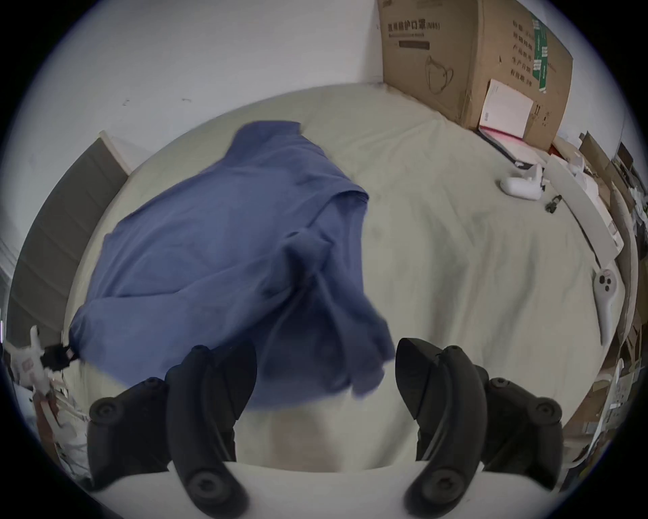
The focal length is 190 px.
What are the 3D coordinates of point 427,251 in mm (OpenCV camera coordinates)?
(98, -8, 165)

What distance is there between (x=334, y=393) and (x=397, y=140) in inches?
14.20

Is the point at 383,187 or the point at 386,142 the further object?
the point at 386,142

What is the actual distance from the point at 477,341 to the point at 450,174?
22.3 centimetres

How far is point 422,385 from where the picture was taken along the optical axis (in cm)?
7.1

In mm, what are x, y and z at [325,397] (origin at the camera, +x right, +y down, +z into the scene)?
(1, 102, 118)

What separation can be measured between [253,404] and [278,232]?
165mm

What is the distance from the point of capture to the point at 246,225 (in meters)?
0.215

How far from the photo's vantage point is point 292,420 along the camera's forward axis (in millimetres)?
111

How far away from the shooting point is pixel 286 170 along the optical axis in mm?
251

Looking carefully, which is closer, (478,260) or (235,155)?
(478,260)

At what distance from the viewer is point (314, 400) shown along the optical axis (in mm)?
118

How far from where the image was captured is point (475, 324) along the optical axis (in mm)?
124

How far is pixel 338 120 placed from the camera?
1.127 feet

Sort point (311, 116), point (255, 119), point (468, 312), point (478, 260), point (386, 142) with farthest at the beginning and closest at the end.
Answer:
point (255, 119) → point (311, 116) → point (386, 142) → point (478, 260) → point (468, 312)

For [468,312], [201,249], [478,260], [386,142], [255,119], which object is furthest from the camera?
[255,119]

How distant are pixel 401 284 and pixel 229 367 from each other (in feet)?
0.457

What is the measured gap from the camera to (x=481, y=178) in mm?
211

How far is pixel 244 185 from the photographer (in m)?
0.261

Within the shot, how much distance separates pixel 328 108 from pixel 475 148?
0.368m

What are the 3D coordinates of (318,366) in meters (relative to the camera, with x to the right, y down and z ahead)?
(-0.004, 0.081, 0.131)

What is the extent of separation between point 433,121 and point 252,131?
15.53 inches

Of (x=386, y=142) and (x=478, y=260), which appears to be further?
(x=386, y=142)
